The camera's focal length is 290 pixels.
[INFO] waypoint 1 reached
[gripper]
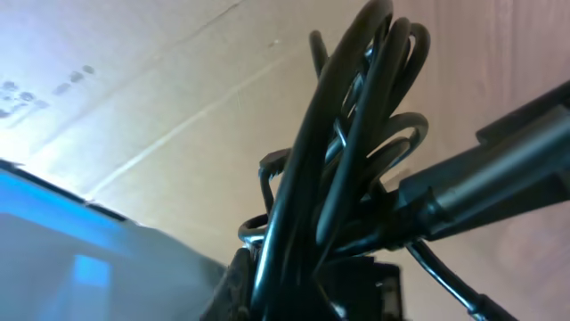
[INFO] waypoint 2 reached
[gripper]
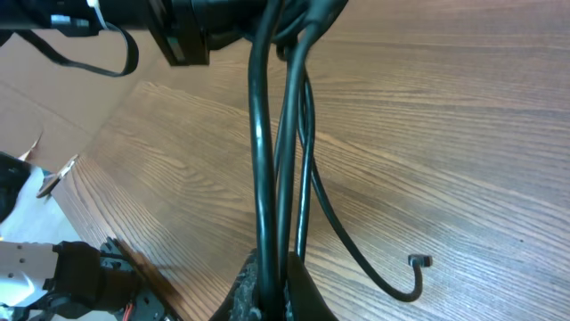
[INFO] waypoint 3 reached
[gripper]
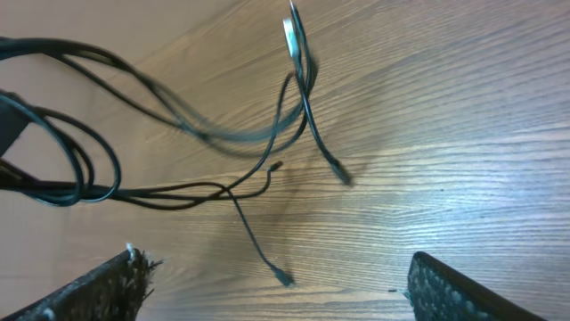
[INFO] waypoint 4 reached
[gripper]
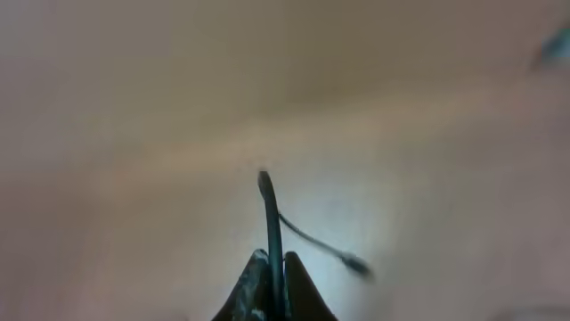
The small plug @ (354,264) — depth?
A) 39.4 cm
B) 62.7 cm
A
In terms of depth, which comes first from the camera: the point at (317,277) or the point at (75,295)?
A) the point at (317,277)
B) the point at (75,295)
A
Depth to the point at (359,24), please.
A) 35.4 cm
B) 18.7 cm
A
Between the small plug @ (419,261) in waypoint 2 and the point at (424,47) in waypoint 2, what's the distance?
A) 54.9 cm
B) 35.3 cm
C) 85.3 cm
B
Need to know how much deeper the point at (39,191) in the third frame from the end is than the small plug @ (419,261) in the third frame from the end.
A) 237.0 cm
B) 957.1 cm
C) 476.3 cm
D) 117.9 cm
A
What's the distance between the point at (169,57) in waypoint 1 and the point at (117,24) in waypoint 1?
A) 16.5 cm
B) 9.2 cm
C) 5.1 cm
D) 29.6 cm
B
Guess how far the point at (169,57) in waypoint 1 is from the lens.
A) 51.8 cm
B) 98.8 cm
A
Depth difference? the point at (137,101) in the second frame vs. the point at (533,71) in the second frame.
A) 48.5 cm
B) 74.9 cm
A
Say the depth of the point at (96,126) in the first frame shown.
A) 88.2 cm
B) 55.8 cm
B
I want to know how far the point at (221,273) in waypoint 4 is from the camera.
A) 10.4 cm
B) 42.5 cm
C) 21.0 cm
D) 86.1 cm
B
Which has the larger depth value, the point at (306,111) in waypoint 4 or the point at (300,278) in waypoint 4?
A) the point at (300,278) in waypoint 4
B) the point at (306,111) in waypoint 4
B
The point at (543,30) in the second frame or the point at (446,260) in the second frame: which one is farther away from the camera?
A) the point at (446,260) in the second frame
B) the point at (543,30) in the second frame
B
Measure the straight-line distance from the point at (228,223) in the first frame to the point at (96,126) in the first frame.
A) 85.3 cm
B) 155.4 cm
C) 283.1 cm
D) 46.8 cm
D
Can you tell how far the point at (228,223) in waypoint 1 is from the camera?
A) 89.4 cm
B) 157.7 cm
A
